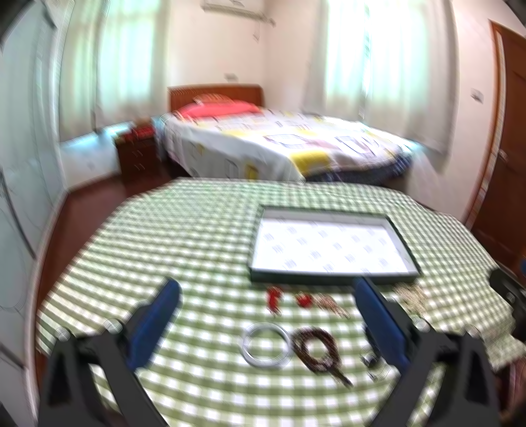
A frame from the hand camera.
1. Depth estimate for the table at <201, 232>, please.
~47 cm
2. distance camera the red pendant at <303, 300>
~31 cm
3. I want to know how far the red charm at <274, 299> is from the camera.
~31 cm
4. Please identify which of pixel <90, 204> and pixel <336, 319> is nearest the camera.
pixel <336, 319>
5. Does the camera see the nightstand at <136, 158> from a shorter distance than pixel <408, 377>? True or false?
false
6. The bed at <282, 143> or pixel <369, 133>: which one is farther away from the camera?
pixel <369, 133>
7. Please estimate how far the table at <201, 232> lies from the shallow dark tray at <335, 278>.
~30 cm
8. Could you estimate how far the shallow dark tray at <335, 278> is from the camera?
~33 cm
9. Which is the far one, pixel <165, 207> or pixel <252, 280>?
pixel <165, 207>
